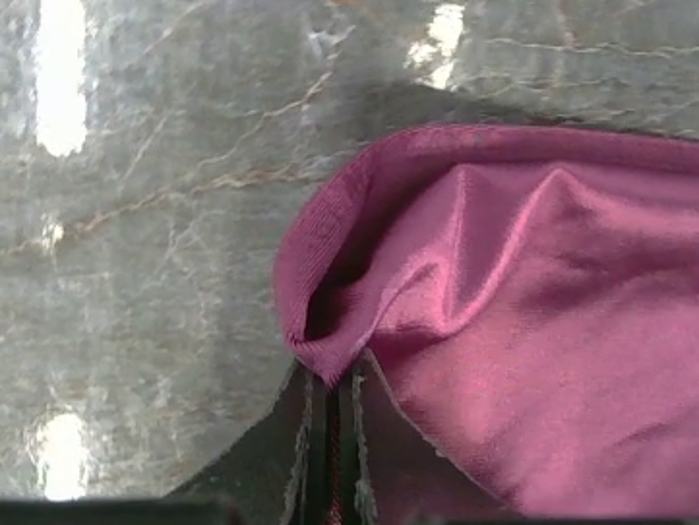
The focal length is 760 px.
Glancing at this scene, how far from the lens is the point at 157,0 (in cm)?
16.7

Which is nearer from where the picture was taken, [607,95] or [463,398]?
[607,95]

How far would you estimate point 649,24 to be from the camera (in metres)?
0.18

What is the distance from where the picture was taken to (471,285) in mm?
189

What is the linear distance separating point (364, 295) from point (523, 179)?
0.05 meters

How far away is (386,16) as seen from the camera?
17.3cm

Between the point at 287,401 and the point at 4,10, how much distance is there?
0.368 feet

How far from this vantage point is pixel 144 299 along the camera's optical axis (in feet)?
0.66

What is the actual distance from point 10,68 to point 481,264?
119mm

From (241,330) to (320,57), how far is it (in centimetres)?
7.7

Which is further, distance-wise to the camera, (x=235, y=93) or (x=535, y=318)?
(x=535, y=318)

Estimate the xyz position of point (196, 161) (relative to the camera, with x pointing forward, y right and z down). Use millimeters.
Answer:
(185, -37, -24)

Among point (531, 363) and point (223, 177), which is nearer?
point (223, 177)

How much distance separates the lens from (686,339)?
21.9 cm

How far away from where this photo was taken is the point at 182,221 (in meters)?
0.19

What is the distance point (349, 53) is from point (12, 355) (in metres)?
0.12

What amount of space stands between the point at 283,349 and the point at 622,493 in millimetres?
123

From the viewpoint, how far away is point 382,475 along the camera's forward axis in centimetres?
8.8

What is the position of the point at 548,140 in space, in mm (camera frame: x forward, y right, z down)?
(186, 49, -30)

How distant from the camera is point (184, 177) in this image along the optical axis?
186 millimetres

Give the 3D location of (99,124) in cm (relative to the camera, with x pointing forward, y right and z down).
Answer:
(17.8, -5.9, -3.2)
